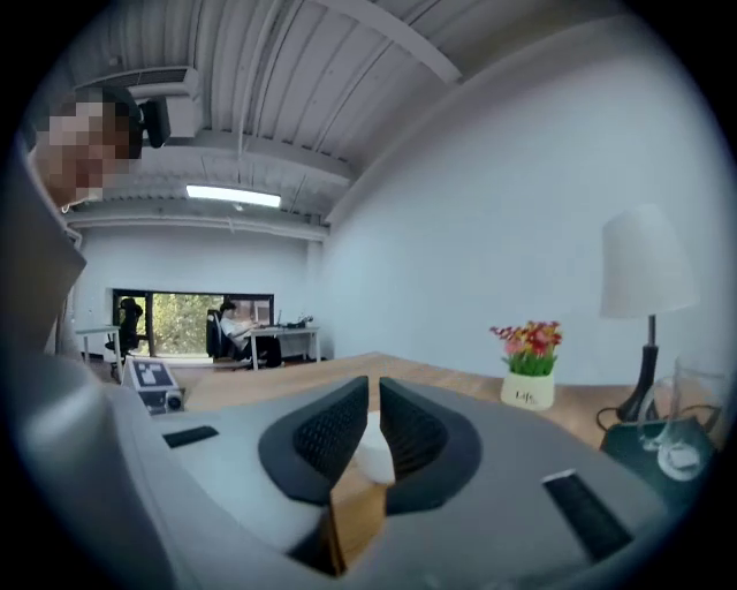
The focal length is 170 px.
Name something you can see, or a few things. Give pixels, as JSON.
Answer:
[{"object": "lamp", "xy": [650, 277]}, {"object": "dark green box", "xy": [652, 455]}]

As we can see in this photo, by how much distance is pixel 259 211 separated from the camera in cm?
276.0

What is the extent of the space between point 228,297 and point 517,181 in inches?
176.55

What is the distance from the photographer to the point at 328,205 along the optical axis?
3.246 meters

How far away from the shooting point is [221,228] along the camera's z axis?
2.765 m

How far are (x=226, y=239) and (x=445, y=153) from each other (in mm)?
3907

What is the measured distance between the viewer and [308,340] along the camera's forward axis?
342.2 cm

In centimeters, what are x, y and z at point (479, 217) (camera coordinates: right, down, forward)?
(67.8, -46.2, 91.8)

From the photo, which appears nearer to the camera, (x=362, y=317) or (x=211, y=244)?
(x=362, y=317)

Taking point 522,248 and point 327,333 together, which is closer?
point 522,248

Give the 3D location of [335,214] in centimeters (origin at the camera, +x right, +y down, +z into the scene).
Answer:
(-60.7, -137.6, 291.2)

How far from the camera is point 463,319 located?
1024 millimetres

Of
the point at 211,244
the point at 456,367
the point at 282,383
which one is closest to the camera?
the point at 282,383

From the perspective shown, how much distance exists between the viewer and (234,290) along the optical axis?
118.61 inches

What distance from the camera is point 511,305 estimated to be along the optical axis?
77.6cm

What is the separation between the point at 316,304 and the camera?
3505 mm

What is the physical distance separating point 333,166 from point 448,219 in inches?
74.14

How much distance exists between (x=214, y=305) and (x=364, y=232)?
335.4cm
